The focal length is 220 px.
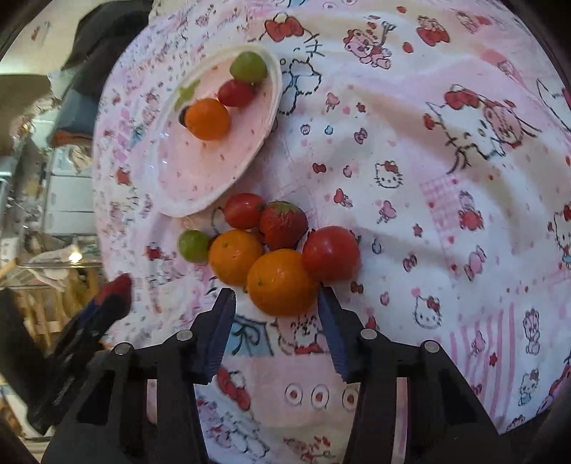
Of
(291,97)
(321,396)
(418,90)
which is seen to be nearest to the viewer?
(418,90)

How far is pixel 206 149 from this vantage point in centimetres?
21.0

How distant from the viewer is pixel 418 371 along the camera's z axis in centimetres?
5.7

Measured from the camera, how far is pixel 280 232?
0.141 metres

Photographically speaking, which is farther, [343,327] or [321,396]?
[321,396]

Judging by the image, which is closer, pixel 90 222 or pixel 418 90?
pixel 418 90

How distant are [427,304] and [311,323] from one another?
0.245ft

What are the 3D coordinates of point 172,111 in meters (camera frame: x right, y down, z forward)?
(-0.136, -0.164, 0.230)

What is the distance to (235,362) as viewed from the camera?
15.8 cm

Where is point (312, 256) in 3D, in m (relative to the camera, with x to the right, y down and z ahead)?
(0.019, 0.010, 0.117)

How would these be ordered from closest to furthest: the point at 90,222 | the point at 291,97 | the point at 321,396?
1. the point at 321,396
2. the point at 291,97
3. the point at 90,222

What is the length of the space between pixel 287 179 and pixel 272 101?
2.45 inches

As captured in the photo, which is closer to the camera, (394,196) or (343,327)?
(343,327)

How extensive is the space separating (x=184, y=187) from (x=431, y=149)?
0.730 feet

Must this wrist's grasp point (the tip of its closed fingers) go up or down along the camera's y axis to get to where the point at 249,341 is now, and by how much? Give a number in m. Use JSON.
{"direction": "down", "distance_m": 0.043}

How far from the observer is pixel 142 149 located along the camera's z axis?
0.276 meters

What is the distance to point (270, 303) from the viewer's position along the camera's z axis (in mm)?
121

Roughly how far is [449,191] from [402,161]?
33 mm

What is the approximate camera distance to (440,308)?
0.089m

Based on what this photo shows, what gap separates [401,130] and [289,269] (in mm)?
105

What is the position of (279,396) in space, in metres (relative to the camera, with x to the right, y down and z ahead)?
(0.002, 0.121, 0.135)

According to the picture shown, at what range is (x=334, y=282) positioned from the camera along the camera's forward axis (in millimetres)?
122

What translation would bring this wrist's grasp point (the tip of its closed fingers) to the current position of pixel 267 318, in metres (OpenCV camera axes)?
(-0.008, 0.023, 0.023)

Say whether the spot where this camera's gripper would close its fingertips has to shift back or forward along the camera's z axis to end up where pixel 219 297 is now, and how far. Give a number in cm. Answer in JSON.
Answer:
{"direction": "back", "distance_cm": 2.1}

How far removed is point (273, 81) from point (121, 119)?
36.8 cm

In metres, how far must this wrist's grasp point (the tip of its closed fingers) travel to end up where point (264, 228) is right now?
0.046

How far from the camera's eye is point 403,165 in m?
0.105
